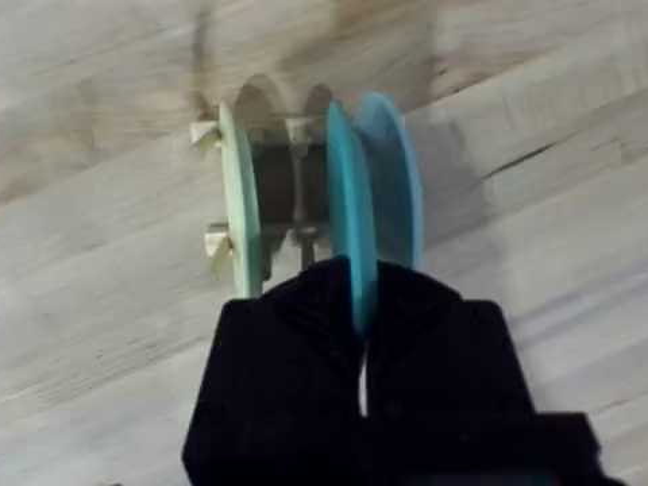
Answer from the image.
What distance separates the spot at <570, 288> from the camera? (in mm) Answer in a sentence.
It's about 355 millimetres away.
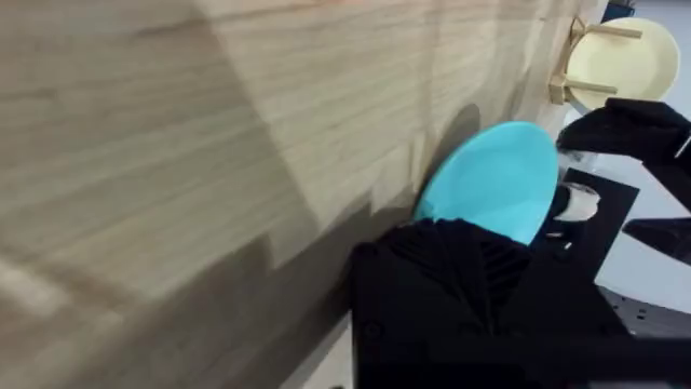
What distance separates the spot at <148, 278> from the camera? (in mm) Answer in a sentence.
It's about 75 millimetres away.
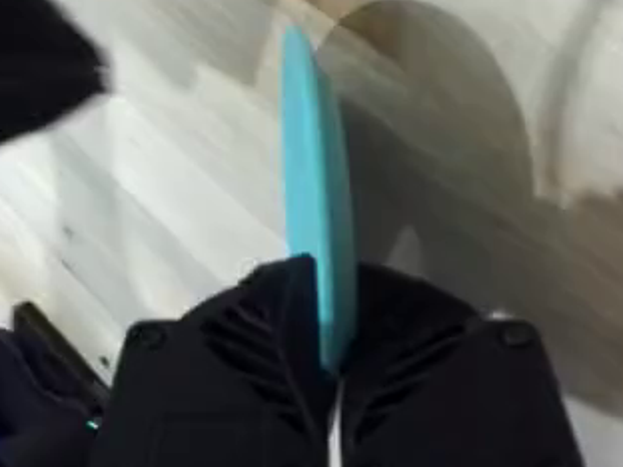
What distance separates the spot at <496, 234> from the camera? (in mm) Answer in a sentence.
It's about 218 millimetres away.
